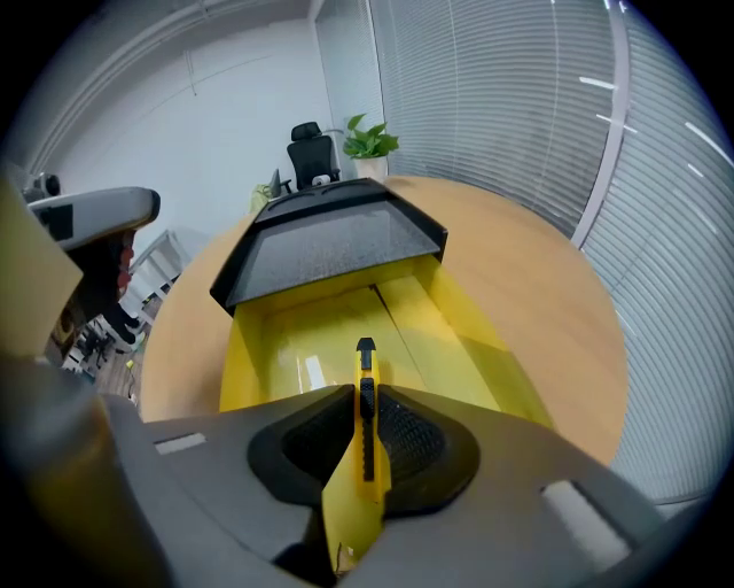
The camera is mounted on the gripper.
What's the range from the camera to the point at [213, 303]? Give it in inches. 9.3
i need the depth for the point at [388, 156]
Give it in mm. 952
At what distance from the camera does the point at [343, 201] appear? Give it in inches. 8.6
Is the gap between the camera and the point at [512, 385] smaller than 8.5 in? yes
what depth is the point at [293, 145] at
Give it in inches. 59.7
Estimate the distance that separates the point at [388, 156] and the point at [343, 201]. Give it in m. 1.076
